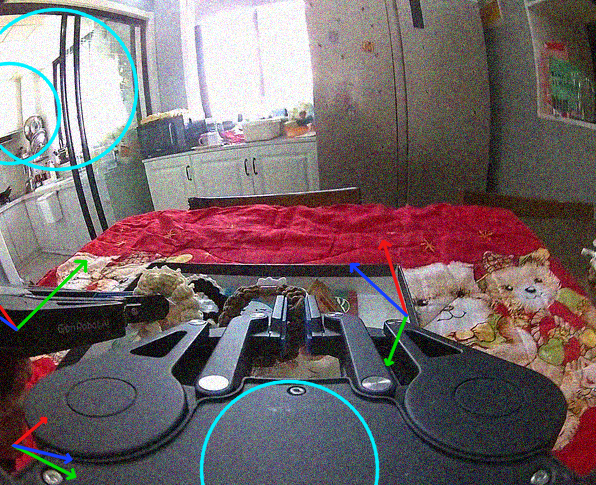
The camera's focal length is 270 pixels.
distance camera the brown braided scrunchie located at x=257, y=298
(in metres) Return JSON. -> {"value_m": 0.16}
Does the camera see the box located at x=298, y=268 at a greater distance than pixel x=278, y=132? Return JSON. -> {"value": false}
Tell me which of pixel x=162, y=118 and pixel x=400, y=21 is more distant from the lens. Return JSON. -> {"value": "pixel x=162, y=118"}
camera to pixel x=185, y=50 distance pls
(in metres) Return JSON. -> {"value_m": 1.80}
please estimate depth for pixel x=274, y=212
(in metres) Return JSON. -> {"value_m": 0.55}
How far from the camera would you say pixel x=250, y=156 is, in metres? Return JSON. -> {"value_m": 1.74}
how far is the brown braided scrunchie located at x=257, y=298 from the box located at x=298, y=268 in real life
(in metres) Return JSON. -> {"value_m": 0.16}
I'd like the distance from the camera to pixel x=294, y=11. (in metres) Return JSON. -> {"value_m": 1.62}
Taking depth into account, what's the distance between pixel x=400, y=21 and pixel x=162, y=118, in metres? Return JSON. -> {"value_m": 1.66}
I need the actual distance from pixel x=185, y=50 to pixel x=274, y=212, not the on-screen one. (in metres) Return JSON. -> {"value_m": 2.13}
